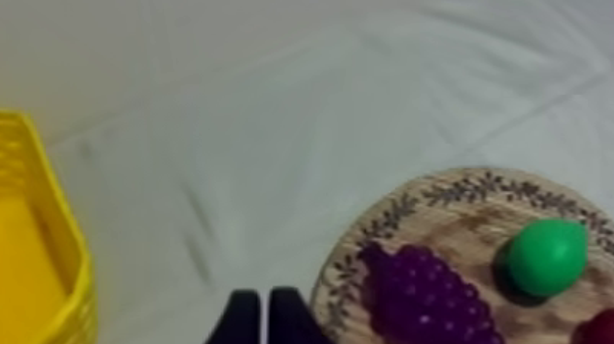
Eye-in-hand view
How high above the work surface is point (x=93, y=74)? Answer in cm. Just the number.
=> 6.1
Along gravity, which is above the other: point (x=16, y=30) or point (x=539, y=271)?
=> point (x=16, y=30)
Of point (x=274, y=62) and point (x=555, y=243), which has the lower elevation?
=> point (x=274, y=62)
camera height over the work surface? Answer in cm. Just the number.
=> 46.3
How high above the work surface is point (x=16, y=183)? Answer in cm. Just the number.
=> 3.0
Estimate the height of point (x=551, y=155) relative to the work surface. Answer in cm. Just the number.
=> 0.0
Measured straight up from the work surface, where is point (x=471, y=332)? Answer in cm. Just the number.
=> 4.4
